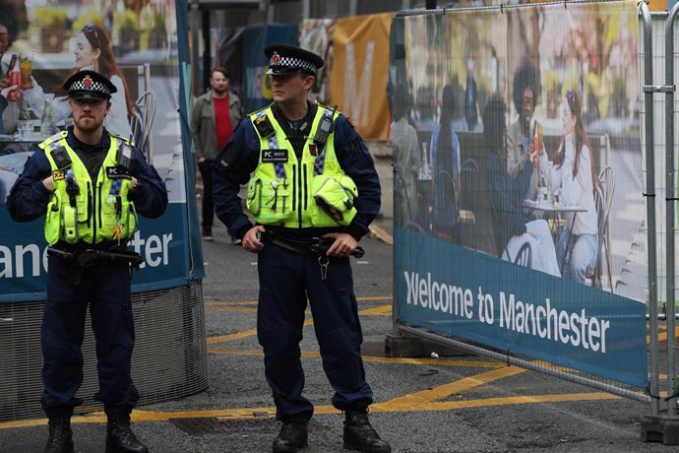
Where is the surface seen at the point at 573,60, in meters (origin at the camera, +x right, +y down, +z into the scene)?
(1.21, -0.86, 14.46)

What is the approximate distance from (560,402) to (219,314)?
23.0 feet

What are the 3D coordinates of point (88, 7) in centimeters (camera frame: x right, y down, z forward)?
(-135, -117, 1497)

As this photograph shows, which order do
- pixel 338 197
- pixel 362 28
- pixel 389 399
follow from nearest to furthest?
pixel 338 197 → pixel 389 399 → pixel 362 28

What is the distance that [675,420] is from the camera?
13391mm

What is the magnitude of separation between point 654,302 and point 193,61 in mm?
41431

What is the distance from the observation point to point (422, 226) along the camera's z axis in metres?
17.9

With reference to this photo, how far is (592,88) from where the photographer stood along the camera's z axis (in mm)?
14125

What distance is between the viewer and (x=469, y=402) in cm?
1572

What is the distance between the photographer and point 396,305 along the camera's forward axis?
60.7ft

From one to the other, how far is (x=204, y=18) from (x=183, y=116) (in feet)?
112

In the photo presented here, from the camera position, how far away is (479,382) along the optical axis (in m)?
16.8

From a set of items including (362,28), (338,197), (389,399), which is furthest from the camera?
(362,28)

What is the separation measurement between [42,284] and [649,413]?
10.8ft

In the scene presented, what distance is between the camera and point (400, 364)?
17.9m

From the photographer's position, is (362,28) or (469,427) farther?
(362,28)

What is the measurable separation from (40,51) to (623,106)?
10.4 feet

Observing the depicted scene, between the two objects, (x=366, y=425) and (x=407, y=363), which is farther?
(x=407, y=363)

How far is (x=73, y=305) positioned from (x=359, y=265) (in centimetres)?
1585

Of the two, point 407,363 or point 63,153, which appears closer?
point 63,153

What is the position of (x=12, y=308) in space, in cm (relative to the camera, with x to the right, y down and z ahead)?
(-172, 43, 1466)

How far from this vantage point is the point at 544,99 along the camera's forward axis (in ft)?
49.3

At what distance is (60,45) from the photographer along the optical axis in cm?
1485
